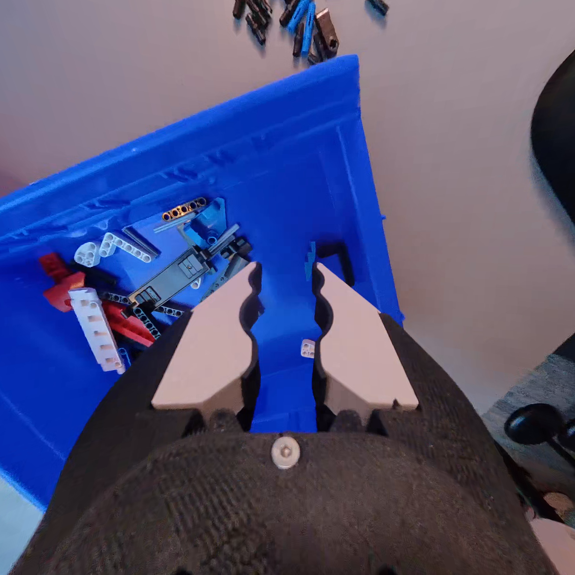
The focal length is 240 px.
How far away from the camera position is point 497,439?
1.236 metres

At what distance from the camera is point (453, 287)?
220mm

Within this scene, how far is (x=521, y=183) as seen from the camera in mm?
188

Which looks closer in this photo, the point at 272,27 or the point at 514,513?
the point at 514,513

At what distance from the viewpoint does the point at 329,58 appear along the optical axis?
16.1 centimetres

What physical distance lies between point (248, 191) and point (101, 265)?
0.147 m

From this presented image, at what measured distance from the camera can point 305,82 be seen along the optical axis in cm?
8.6

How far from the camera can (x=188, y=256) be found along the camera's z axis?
20.0cm

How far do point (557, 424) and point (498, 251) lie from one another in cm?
161.0

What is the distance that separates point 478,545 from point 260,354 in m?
0.217

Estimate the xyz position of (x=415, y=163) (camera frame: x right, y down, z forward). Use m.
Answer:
(0.098, -0.095, 0.185)

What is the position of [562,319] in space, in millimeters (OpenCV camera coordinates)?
(260, 30, 228)

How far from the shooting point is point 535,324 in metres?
0.230

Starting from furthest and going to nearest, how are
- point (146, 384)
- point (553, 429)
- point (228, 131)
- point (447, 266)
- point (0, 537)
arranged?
point (553, 429) > point (0, 537) > point (447, 266) > point (228, 131) > point (146, 384)

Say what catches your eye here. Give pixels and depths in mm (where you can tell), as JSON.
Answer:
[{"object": "small white connector", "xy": [308, 348]}, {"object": "blue bin", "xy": [358, 130], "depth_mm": 134}]

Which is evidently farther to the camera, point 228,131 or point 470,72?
point 470,72

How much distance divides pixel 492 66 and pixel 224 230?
8.63 inches

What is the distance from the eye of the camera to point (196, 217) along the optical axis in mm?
194
